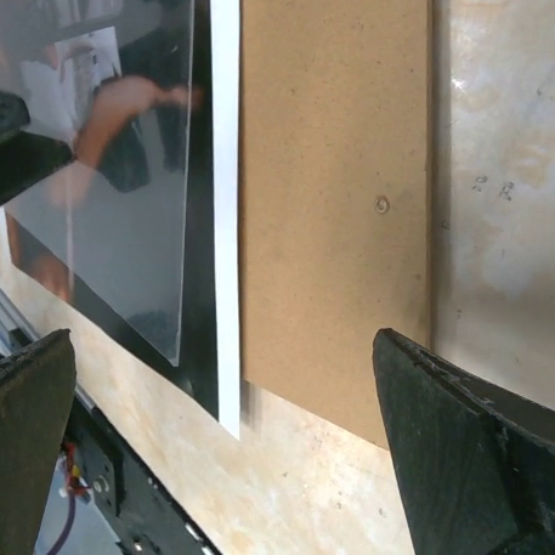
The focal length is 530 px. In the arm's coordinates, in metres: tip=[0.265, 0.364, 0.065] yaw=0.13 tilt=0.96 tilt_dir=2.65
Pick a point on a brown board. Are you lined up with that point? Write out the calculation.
Brown board: at (335, 27)
Spot straight below the gripper: (330, 296)
Error right in the image ≈ -0.001 m
Error up in the image ≈ 0.082 m
Image right, in the arm's axes = (cos(yaw), sin(yaw)) = (cos(0.13), sin(0.13)) = (0.992, 0.130)
Image up, in the arm's axes = (-sin(yaw), cos(yaw)) = (-0.130, 0.992)
Move = error right · image right + error up · image up = -0.001 · (0.992, 0.130) + 0.082 · (-0.130, 0.992) = (-0.012, 0.081) m
Target = tip + move = (0.265, 0.364) + (-0.012, 0.081) = (0.253, 0.445) m
Length of the move = √((-0.012)² + 0.081²) = 0.082 m
Lined up (within 0.02 m)? 0.082 ≥ 0.02, so no
